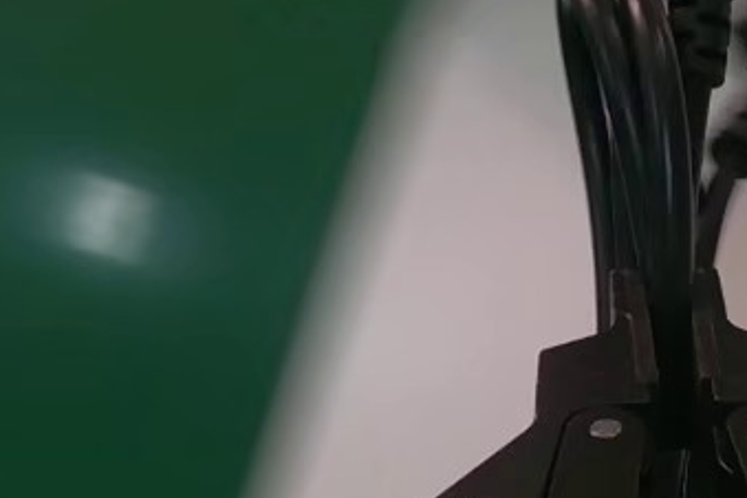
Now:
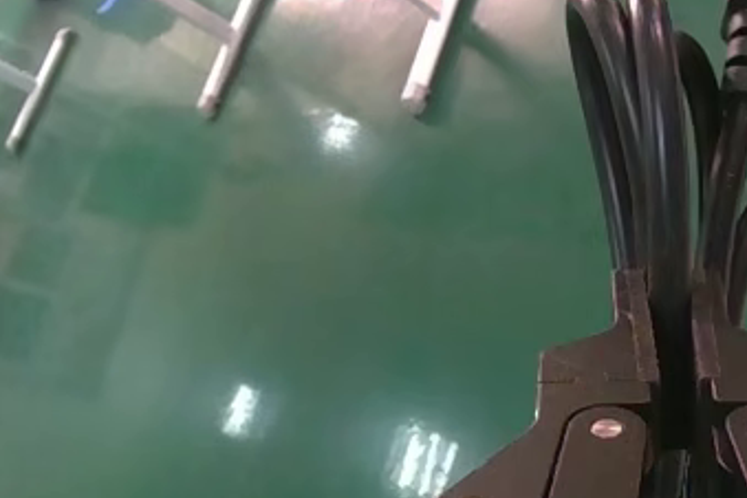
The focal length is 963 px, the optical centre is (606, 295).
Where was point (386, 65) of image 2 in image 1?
out of view
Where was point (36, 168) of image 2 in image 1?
out of view
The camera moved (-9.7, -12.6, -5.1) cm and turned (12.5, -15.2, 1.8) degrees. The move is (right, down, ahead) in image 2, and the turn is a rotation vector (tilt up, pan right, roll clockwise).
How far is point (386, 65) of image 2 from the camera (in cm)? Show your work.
Same point in image 1: out of view, so can't triangulate
Estimated depth ≈ 232.5 cm
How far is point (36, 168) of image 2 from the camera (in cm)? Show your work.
Same point in image 1: out of view, so can't triangulate
Estimated depth ≈ 316.8 cm
